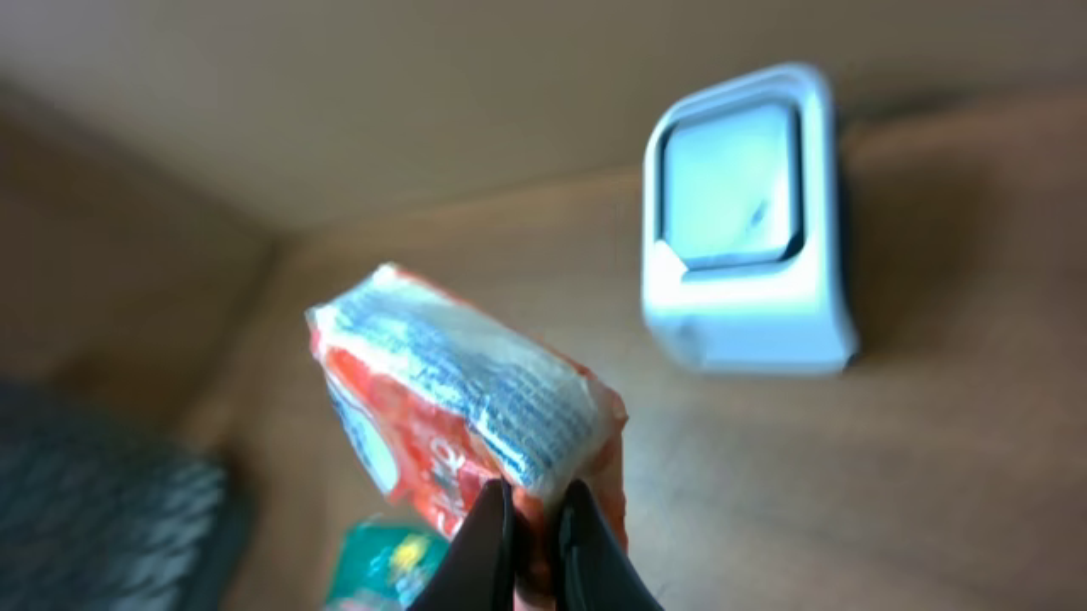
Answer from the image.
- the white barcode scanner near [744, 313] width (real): 3.5 inches
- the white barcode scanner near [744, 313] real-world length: 5.7 inches
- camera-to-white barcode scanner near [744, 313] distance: 9.7 inches
